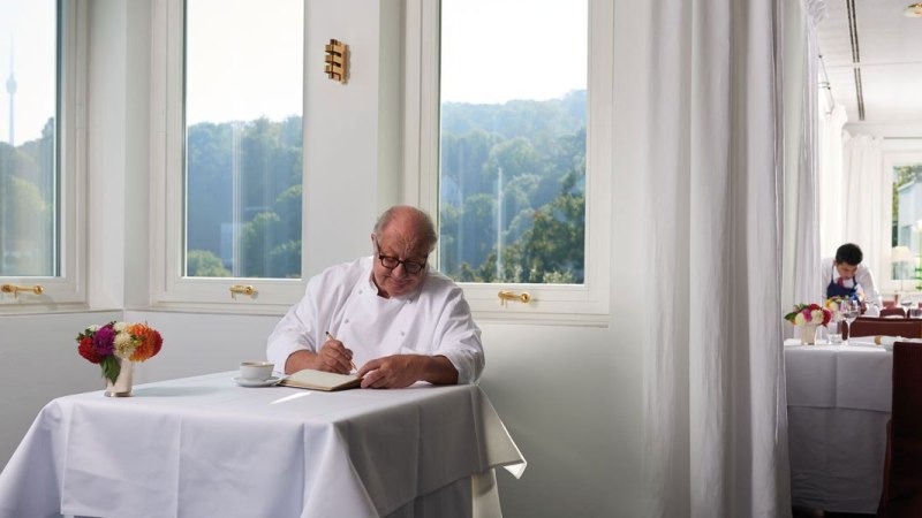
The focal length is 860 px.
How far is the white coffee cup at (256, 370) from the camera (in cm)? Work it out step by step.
Endpoints: (238, 371), (273, 371)
Physical size ≈ 9.8 cm
Size in the image = 273 - 238 = 35 px
Depth = focal length × physical size / size in the image = 860 × 9.8 / 35 = 240.8 cm
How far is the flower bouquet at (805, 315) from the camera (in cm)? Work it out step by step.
Endpoints: (784, 316), (832, 316)
Physical size ≈ 23.3 cm
Size in the image = 832 - 784 = 48 px
Depth = focal length × physical size / size in the image = 860 × 23.3 / 48 = 417.5 cm
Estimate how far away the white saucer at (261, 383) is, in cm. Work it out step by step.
Endpoints: (235, 382), (281, 381)
Physical size ≈ 13.3 cm
Size in the image = √((281 - 235)² + (382 - 381)²) = 46 px
Depth = focal length × physical size / size in the image = 860 × 13.3 / 46 = 248.7 cm
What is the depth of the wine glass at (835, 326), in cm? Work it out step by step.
Endpoints: (833, 308), (835, 344)
Physical size ≈ 18.1 cm
Size in the image = √((835 - 833)² + (344 - 308)²) = 36 px
Depth = focal length × physical size / size in the image = 860 × 18.1 / 36 = 432.4 cm
